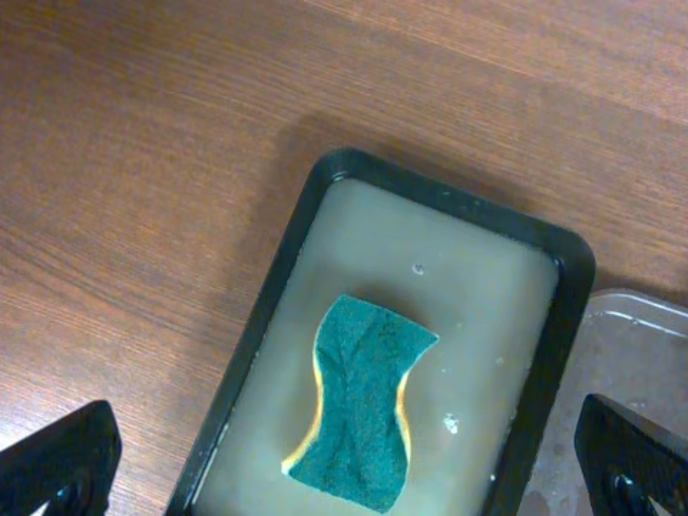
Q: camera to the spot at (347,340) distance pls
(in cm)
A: 28.5 centimetres
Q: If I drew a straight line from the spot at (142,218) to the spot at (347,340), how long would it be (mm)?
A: 174 millimetres
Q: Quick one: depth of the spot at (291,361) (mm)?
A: 312 millimetres
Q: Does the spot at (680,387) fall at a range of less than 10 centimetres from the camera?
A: no
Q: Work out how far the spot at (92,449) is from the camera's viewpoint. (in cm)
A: 8.6 centimetres
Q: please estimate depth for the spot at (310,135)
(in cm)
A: 34.6 centimetres
